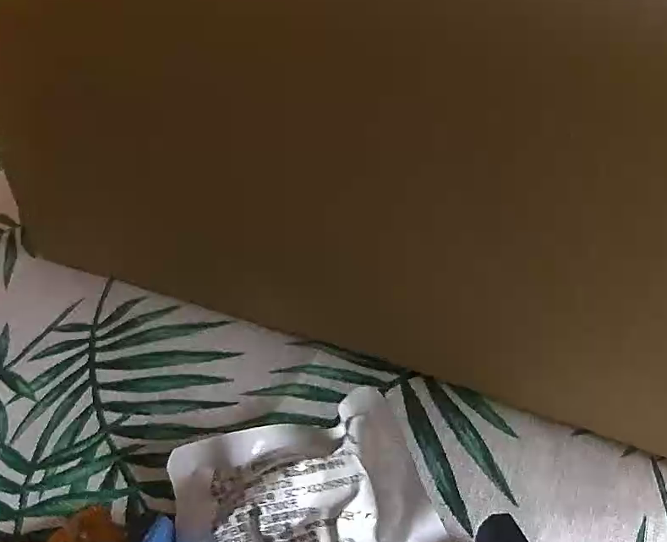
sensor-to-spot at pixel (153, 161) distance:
5.5 in
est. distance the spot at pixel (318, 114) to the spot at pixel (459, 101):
1.2 in
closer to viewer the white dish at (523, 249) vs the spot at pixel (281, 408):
No white dish in this image
